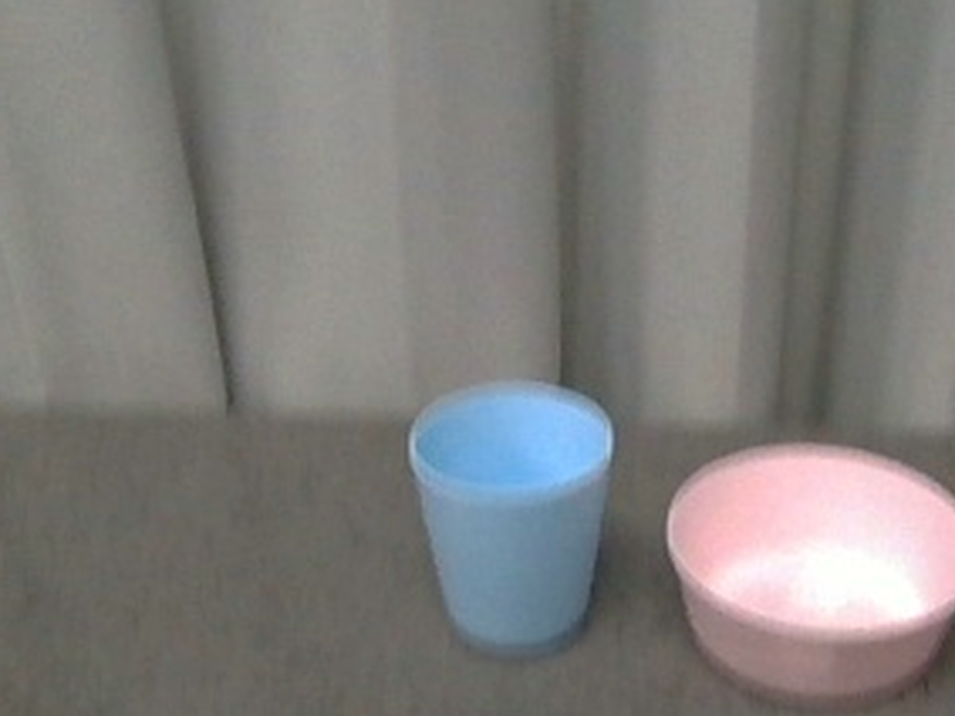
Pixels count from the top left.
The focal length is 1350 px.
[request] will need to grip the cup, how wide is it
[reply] 2.6 inches
